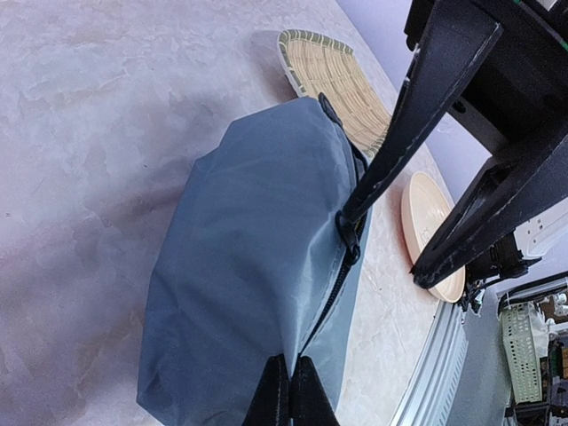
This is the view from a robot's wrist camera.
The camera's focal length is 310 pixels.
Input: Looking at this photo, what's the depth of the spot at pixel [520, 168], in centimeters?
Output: Approx. 7.7 cm.
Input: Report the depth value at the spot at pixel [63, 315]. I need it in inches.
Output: Approx. 4.9 in.
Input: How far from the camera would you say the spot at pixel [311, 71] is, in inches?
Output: Approx. 13.5 in.
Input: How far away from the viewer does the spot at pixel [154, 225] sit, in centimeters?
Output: Approx. 17.5 cm.
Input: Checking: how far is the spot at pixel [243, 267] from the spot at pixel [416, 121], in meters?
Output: Approx. 0.069 m.
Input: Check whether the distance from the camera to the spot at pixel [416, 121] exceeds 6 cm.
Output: Yep.
